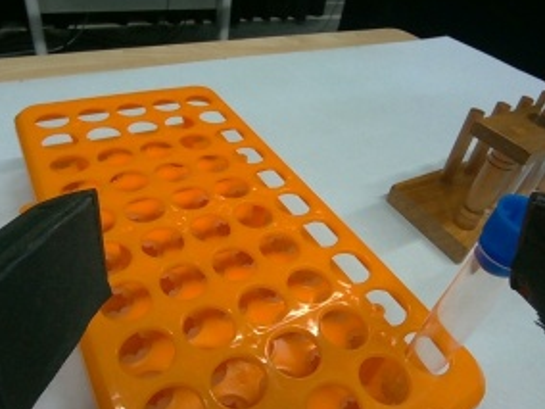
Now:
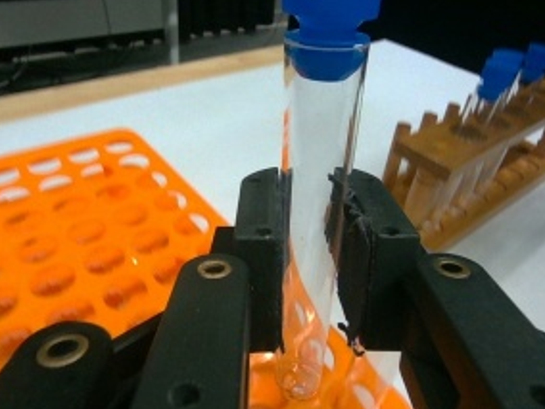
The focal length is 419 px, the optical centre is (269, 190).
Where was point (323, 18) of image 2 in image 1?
moved
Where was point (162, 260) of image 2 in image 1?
[243, 205]
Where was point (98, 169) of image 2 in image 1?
[179, 120]
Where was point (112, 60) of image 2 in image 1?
[162, 36]
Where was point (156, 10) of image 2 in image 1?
out of view
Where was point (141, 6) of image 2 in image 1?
out of view
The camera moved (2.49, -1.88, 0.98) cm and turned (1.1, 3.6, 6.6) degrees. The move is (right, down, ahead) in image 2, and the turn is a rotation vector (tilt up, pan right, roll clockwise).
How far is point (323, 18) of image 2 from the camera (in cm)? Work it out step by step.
In image 1: it moved, so can't triangulate
Estimated depth ≈ 5.7 cm
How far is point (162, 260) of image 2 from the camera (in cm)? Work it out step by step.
In image 1: (243, 205)
Lens distortion: small
Corrected for the turn = (243, 205) rotated by (-1.1, -3.6, -6.6) degrees = (219, 218)
Parallax in x = 219 - 162 = 57 px
Pixels from centre = 219 - 269 = -50 px
Depth = (focal length · move right - pixels from centre · move ahead) / parallax = (419 · 2.49 - (-50) · 0.98) / 57 = (1043.31 - (-49)) / 57 = 1092.31 / 57 = 19.2 cm
